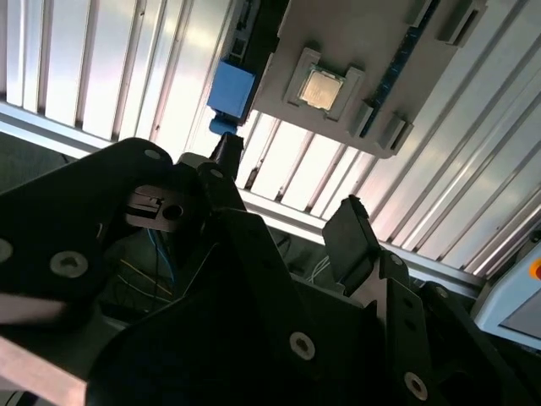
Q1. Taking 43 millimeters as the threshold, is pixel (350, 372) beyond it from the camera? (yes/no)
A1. yes

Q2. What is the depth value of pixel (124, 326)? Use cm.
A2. roughly 6.7 centimeters

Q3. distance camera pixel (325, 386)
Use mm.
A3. roughly 67 millimeters

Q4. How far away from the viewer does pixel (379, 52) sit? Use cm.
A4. roughly 31.6 centimeters

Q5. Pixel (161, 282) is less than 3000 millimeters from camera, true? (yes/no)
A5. yes

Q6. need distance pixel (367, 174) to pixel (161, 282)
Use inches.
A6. roughly 55.2 inches

